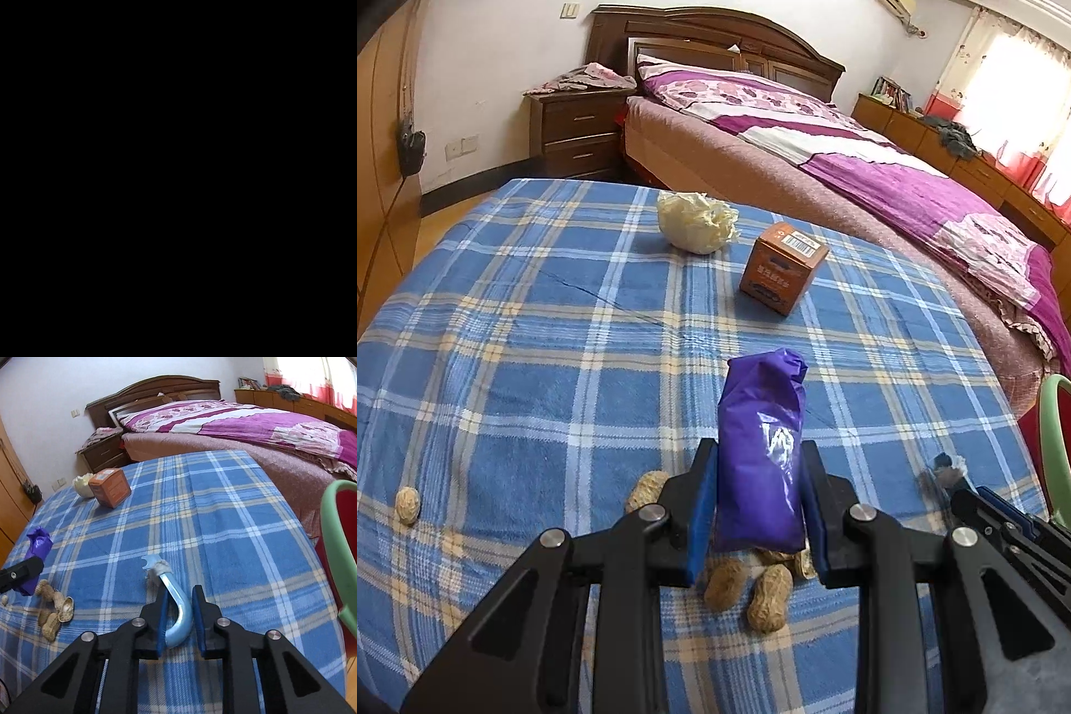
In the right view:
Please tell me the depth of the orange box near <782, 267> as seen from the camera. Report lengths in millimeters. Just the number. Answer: 225
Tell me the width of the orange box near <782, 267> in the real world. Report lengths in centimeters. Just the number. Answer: 4.7
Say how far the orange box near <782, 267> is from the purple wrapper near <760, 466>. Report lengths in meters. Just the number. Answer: 0.156
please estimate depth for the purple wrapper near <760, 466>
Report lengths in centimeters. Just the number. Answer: 10.4
